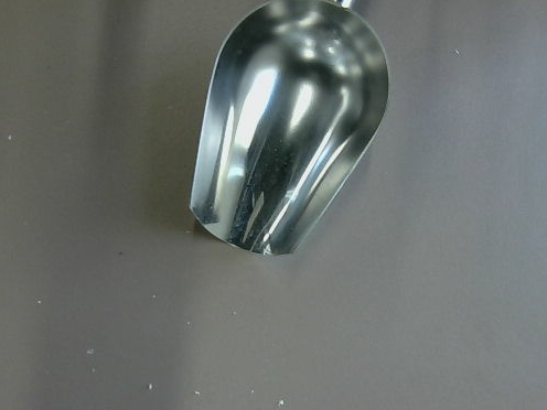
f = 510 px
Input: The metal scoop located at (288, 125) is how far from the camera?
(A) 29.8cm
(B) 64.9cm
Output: A
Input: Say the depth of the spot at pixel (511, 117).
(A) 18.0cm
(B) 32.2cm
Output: B
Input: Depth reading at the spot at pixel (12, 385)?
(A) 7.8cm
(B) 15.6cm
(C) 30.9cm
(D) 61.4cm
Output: C
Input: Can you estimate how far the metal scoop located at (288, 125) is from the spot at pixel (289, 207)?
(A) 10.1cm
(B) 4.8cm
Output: B
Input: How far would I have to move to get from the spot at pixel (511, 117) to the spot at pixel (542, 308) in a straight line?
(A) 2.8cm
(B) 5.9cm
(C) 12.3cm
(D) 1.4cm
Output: C
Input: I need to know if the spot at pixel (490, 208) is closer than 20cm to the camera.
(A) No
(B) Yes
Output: A
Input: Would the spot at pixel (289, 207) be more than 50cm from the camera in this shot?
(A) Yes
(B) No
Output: B
